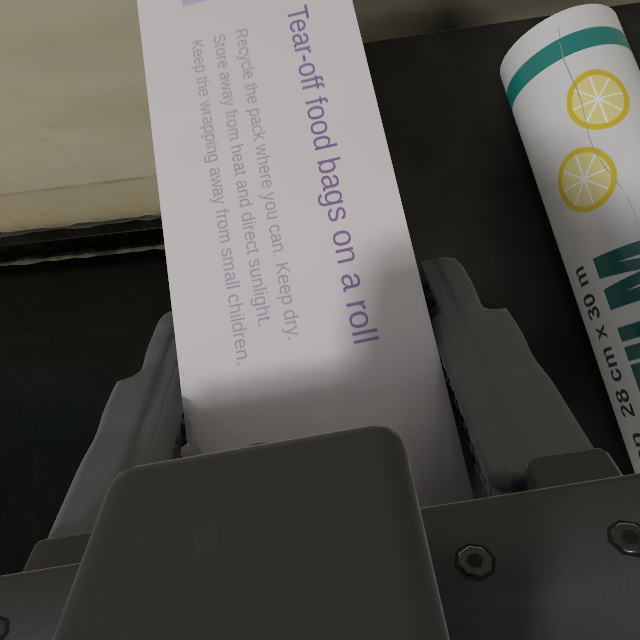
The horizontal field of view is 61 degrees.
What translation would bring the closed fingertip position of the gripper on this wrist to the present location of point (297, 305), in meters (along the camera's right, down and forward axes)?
(-0.004, -0.005, -0.034)

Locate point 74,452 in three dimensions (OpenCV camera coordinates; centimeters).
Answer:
(-24.1, 13.0, 53.5)

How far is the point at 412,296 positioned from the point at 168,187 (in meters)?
0.07

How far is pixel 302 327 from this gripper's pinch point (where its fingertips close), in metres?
0.04

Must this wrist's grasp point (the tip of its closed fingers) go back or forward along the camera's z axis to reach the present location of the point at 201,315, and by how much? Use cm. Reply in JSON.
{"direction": "back", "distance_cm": 3.2}

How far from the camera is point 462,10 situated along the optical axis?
0.31 meters

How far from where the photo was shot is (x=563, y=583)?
0.06 m

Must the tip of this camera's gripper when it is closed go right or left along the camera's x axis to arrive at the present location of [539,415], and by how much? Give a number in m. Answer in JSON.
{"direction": "right", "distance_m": 0.039}

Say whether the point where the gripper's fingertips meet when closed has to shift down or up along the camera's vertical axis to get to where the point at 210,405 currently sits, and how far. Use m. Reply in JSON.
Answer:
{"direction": "down", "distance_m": 0.017}

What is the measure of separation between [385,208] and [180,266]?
50 mm

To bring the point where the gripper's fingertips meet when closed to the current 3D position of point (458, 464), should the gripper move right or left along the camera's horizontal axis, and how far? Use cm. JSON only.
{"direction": "right", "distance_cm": 3.0}

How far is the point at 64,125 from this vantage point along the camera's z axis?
38.8 centimetres

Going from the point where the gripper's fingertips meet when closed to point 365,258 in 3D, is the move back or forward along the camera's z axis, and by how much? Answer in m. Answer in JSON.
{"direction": "back", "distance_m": 0.033}

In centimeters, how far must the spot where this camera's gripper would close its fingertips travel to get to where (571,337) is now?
14.8

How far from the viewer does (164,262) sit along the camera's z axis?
570 millimetres

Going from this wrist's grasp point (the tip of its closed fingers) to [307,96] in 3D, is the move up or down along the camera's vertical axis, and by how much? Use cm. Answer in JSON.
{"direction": "up", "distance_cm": 5.8}

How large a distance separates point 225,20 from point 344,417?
0.360 ft

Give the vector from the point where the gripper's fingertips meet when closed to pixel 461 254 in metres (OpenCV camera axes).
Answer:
(0.070, -0.033, 0.106)

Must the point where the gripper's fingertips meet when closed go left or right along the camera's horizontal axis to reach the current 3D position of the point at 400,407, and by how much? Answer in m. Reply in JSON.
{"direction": "right", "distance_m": 0.018}

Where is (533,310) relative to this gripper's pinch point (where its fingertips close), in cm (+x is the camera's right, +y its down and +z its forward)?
(10.1, -0.6, 9.6)
